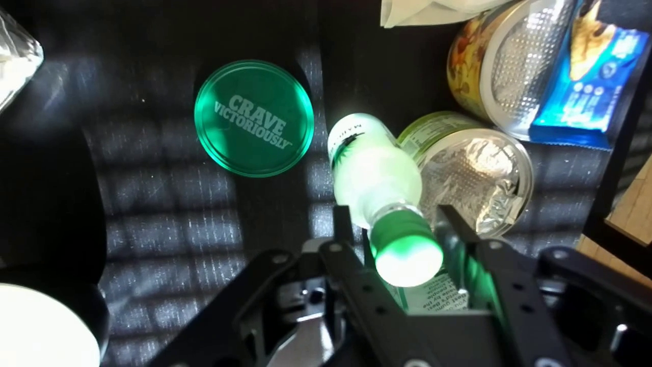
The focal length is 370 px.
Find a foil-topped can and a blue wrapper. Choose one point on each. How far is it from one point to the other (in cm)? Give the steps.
Foil-topped can: pixel (506, 47), depth ≈ 21.0 cm
Blue wrapper: pixel (580, 96), depth ≈ 21.0 cm
Difference in the image plane ≈ 5.0 cm
Depth difference = 21.0 - 21.0 = 0.0 cm
Total distance = √(difference in the image plane² + depth difference²) = √(5.0² + 0.0²) = 5.0 cm
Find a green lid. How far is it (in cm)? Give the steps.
Position in the image: (254, 121)
Edges: (194, 118), (313, 118)
Apparent size = 313 - 194 = 119 px
True size ≈ 8.7 cm
Depth = focal length · true size / apparent size = 370 · 8.7 / 119 = 27.1 cm
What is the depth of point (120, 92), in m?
0.272
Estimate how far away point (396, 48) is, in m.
0.267
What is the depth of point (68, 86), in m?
0.269
